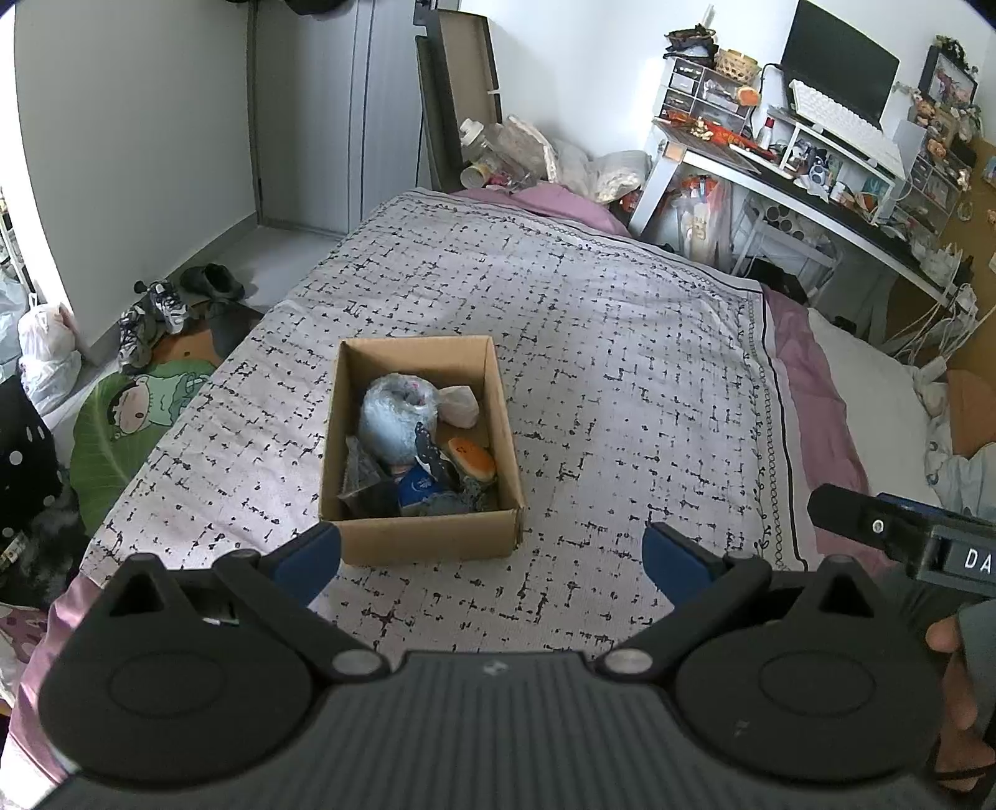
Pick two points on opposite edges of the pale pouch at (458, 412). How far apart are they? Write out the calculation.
True span ≈ 4.3 cm
Opposite edges: (458, 385), (458, 427)
Apparent span = 427 - 385 = 42 px
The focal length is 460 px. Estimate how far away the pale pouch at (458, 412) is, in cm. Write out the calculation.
Distance = focal length * true span / apparent span = 460 * 4.3 / 42 = 47.1 cm
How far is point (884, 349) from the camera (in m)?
1.028
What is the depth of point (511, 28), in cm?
96.0
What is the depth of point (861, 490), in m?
0.472
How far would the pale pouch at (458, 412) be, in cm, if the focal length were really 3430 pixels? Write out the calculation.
Distance = focal length * true span / apparent span = 3430 * 4.3 / 42 = 351.2 cm
